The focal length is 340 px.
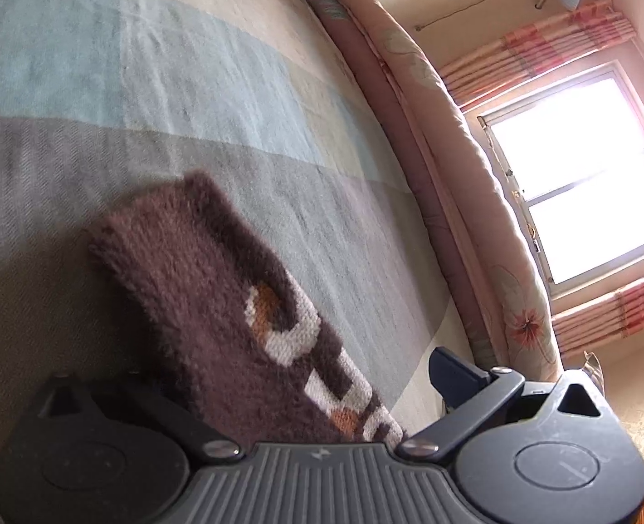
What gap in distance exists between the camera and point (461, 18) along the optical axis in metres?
1.671

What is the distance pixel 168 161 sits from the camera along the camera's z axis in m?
0.156

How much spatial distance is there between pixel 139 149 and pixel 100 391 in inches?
4.52

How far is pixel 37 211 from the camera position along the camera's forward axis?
0.088 metres

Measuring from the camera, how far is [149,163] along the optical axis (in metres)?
0.144

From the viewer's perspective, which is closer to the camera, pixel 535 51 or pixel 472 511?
pixel 472 511

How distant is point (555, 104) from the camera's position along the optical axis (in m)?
1.783

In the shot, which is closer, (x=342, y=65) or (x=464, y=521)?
(x=464, y=521)

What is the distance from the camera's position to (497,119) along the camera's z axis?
1.981m

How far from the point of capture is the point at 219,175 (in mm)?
189

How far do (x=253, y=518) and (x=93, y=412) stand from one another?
52 mm

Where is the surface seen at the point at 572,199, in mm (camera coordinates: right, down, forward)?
(1755, -447, 1858)

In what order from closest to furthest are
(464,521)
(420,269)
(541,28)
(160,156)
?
(464,521) → (160,156) → (420,269) → (541,28)

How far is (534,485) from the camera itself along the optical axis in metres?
0.044

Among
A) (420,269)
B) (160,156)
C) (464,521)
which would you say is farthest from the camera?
(420,269)

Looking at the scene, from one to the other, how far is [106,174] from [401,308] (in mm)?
315

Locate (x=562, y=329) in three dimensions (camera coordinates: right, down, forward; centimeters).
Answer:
(161.2, 44.5, 181.3)

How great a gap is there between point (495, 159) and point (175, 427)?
7.780ft

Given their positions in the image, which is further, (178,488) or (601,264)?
(601,264)

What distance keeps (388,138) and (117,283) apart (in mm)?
691

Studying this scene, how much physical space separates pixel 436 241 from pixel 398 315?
377 mm

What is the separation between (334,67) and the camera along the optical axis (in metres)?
0.564

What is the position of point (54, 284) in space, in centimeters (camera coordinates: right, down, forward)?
(-9.2, 0.7, 8.9)
